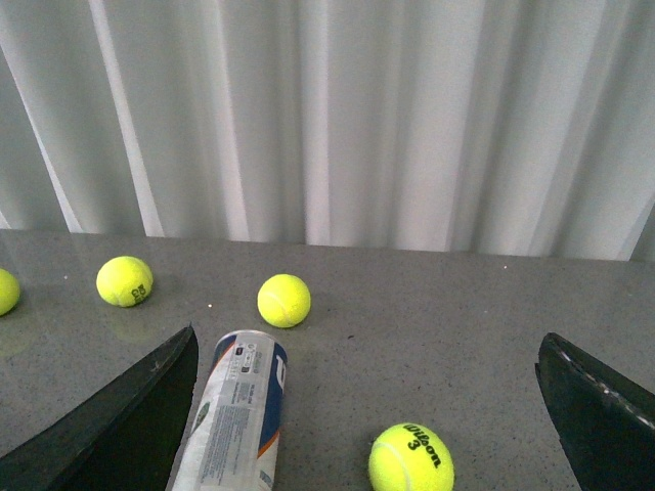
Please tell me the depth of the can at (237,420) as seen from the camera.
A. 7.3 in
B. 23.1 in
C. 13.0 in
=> C
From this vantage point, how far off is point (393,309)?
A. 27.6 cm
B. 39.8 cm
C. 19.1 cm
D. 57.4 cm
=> D
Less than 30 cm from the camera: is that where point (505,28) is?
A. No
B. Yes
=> A
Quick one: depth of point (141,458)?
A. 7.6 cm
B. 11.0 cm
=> A
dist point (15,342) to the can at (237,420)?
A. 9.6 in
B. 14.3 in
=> B
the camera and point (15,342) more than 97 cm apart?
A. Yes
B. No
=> B
